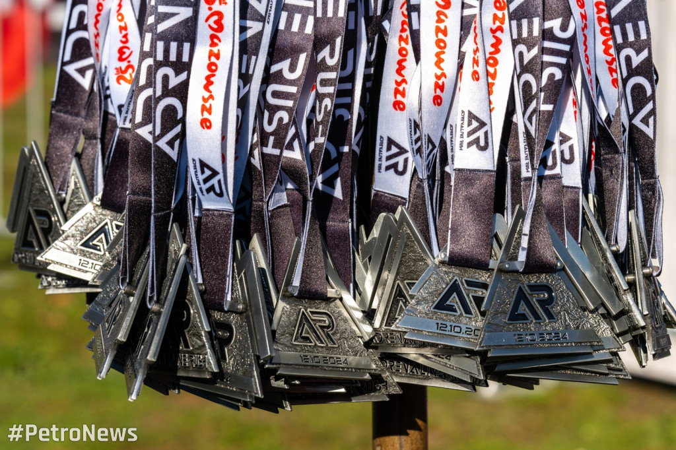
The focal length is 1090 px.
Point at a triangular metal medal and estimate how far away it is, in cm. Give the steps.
Location: (157, 317)
Opposite edges: (130, 400), (177, 224)
Apparent size = √((177 − 130)² + (400 − 224)²) = 182 px
Actual size ≈ 9.2 cm
Distance from the camera = focal length × actual size / apparent size = 1090 × 9.2 / 182 = 55.1 cm
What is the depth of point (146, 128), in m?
0.575
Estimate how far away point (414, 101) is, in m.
0.605
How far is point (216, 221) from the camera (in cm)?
57.7
